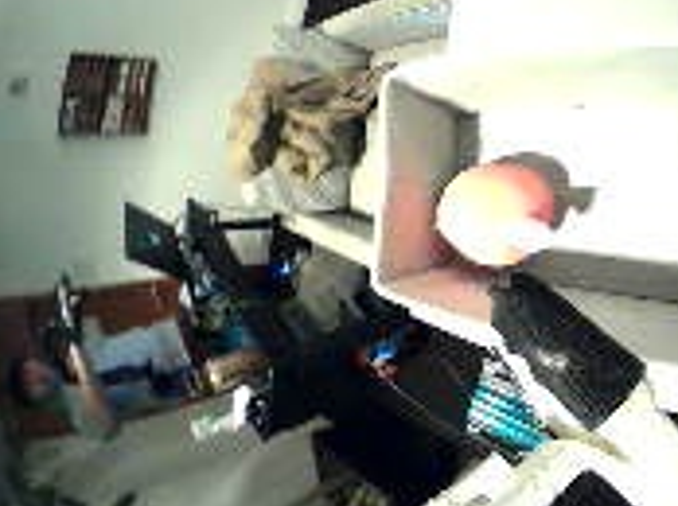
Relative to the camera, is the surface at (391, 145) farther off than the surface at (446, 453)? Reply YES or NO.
NO.
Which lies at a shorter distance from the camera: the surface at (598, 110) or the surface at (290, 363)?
The surface at (598, 110).
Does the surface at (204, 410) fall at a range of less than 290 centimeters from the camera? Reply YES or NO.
YES.
